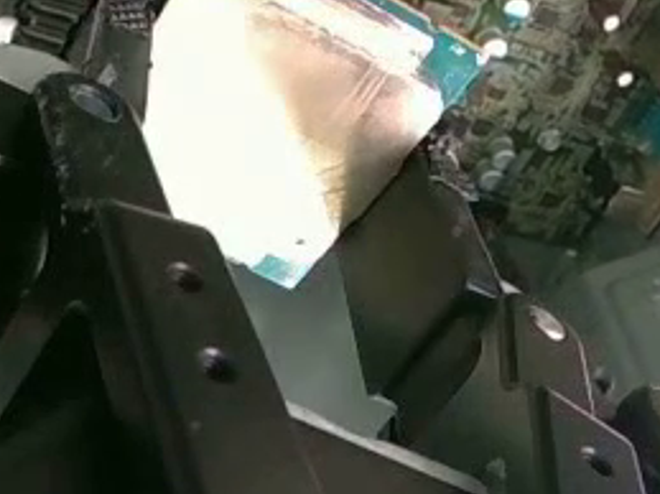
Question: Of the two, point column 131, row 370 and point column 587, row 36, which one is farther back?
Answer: Point column 587, row 36.

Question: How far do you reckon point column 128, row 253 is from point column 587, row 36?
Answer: 10.9 inches.

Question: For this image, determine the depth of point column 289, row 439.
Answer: 3.0 inches.

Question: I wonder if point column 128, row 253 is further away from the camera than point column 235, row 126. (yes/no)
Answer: No.

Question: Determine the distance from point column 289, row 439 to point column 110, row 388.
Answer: 0.6 inches.

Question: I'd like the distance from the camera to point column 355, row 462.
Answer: 3.4 inches.

